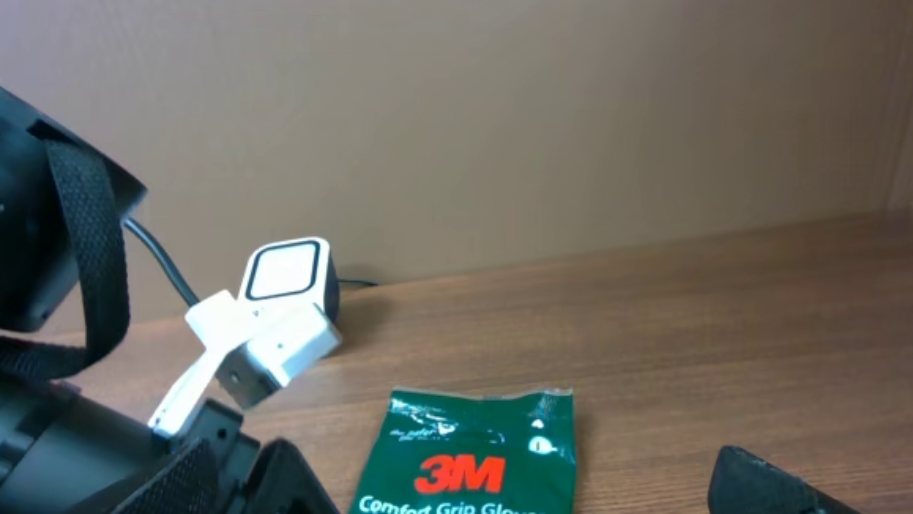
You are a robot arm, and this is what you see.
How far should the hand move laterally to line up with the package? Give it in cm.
0.3 centimetres right

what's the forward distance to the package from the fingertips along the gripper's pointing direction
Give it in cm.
16.7 centimetres

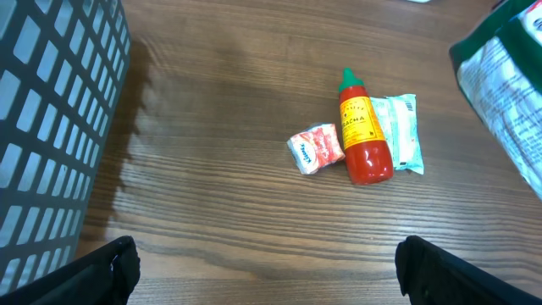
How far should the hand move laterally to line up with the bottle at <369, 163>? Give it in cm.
12.9 centimetres right

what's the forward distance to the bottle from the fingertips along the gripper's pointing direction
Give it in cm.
24.6 centimetres

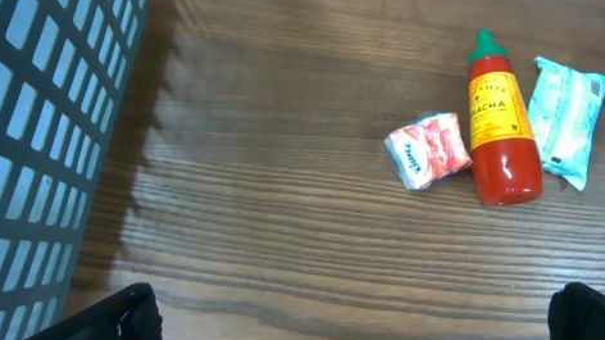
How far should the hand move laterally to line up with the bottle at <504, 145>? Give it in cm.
12.6 centimetres right

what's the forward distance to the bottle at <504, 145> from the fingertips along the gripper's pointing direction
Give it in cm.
26.2 centimetres

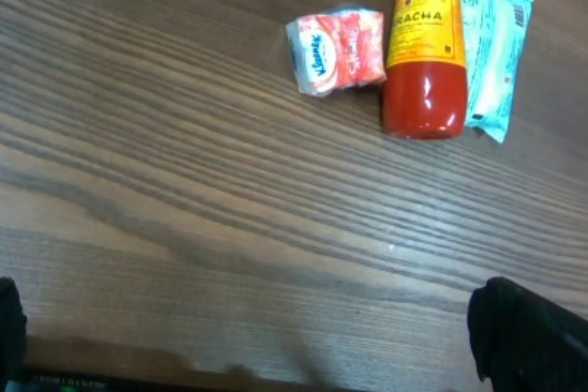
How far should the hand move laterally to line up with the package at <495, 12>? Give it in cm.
19.4 centimetres right

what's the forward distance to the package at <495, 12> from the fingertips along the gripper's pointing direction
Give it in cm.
31.4 centimetres

